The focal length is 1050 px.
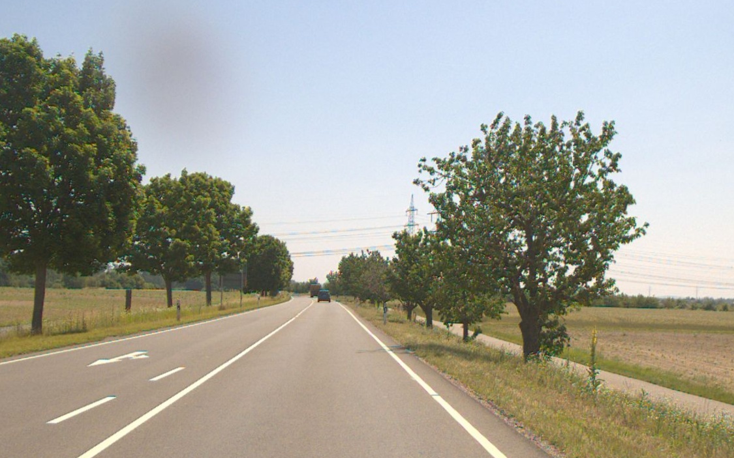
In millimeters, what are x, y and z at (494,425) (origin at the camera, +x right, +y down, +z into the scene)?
(1485, 2179, 12137)

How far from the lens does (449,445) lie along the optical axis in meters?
10.5

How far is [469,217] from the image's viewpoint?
31.5 m

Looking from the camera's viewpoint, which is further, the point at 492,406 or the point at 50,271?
the point at 50,271

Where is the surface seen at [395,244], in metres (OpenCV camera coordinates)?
(1.65, 0.87, 61.52)

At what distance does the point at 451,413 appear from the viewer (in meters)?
13.4

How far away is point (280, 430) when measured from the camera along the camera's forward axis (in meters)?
11.5

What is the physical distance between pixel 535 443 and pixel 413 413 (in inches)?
110

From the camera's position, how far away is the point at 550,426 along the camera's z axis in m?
11.8

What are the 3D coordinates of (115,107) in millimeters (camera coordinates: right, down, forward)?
(-9019, -4148, 38058)

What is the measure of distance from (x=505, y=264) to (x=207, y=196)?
140 feet

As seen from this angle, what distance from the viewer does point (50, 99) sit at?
34.8m

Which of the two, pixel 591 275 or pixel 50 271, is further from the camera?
pixel 50 271

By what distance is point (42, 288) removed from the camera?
36.1 meters

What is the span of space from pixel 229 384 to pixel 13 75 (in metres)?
21.4

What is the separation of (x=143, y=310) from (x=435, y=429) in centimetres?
3812

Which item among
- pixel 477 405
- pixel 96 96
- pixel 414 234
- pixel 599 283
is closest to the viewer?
pixel 477 405

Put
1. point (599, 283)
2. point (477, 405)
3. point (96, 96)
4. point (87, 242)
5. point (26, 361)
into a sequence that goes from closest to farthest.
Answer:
point (477, 405) → point (26, 361) → point (599, 283) → point (87, 242) → point (96, 96)

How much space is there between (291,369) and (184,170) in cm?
4912

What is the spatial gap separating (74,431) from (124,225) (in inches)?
1020

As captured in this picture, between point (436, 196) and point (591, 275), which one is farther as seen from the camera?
point (436, 196)

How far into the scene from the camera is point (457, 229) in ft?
103

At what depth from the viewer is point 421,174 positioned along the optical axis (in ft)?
96.6
